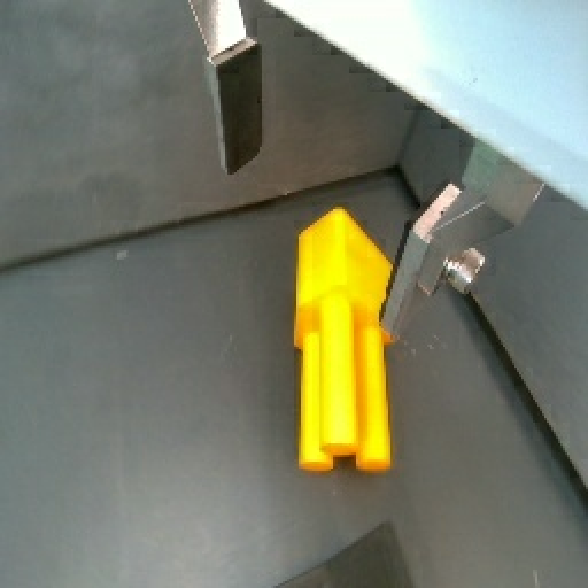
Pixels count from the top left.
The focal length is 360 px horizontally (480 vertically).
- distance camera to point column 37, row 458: 0.210 m.
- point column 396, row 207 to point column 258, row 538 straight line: 0.225 m.
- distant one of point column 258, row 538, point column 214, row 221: Point column 214, row 221.
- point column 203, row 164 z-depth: 0.286 m.
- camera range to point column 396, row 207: 0.312 m.
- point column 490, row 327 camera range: 0.248 m.
